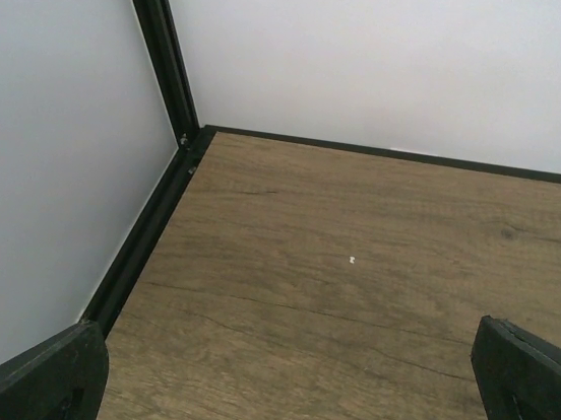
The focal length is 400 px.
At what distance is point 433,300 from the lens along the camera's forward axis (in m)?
0.391

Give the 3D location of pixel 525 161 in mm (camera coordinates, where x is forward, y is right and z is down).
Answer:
(503, 317, -62)

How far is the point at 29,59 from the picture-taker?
12.92 inches

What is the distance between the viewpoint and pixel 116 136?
18.11 inches

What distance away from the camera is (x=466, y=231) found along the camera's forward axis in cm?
44.0

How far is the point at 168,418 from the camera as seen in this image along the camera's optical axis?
0.337 meters

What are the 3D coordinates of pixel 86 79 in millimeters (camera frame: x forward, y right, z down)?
(397, -194, -131)

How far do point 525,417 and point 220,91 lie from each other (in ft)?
1.724

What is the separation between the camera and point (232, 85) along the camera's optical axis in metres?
0.532

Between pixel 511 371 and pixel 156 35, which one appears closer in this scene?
pixel 511 371

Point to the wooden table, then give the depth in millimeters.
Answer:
[365, 289], 402 millimeters

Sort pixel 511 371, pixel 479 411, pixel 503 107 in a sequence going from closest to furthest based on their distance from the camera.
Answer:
pixel 511 371 → pixel 479 411 → pixel 503 107

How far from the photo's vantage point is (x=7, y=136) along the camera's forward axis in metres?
0.321

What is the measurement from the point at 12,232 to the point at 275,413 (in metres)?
0.272

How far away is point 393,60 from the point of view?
17.55 inches

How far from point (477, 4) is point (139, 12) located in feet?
1.197

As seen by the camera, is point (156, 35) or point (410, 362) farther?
point (156, 35)

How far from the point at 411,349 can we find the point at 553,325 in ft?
0.460
